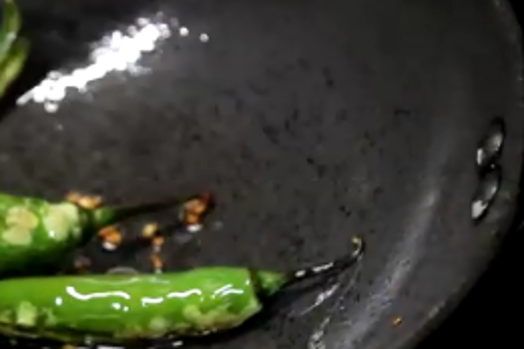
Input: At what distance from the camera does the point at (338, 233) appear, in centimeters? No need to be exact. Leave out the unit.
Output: 42
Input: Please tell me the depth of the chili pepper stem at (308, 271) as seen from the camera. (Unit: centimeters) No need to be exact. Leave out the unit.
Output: 41
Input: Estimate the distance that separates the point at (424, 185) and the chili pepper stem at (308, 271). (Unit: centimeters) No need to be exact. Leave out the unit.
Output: 3
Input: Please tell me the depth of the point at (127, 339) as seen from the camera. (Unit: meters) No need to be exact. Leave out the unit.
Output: 0.40
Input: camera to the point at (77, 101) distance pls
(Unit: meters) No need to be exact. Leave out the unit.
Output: 0.47
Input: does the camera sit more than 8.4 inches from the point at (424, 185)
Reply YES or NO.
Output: YES
